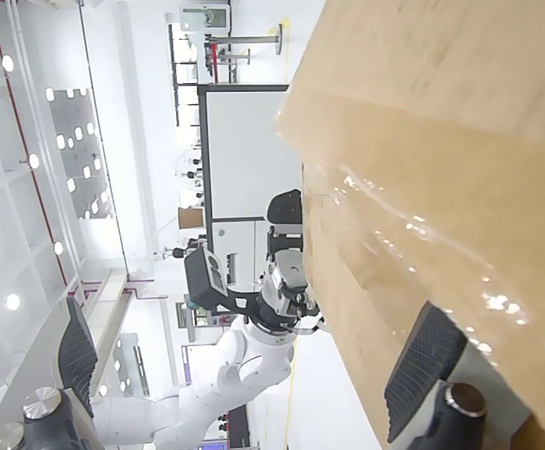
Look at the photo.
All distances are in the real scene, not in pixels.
Q1. How far off is pixel (x=253, y=105) from pixel (x=297, y=210)?
A1. 60.5 centimetres

Q2. Would pixel (x=235, y=107) be more than 200 centimetres from the camera in this shot?
A2. No

Q3. Let me know the depth of pixel (x=231, y=113).
A3. 93.1 centimetres

Q4. From the camera, how far is pixel (x=261, y=189)?
A4. 101.9 centimetres

Q5. What's the z-distance of pixel (x=268, y=354) from the camera?
A5. 45.9 centimetres

Q6. How far into the scene is pixel (x=294, y=256), counting from the camera?
A6. 40.9 centimetres

